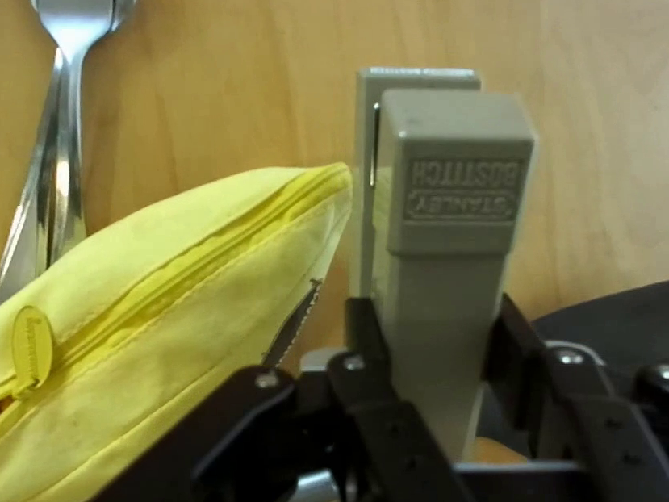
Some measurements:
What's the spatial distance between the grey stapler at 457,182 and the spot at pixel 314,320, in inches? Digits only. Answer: 5.9
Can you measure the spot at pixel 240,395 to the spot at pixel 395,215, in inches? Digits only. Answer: 2.0
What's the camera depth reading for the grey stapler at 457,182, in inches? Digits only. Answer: 5.1
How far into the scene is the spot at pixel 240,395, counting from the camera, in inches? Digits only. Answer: 4.4
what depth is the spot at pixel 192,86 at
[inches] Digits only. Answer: 9.6
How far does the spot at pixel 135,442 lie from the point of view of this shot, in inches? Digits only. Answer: 7.9
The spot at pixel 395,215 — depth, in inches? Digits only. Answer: 5.2
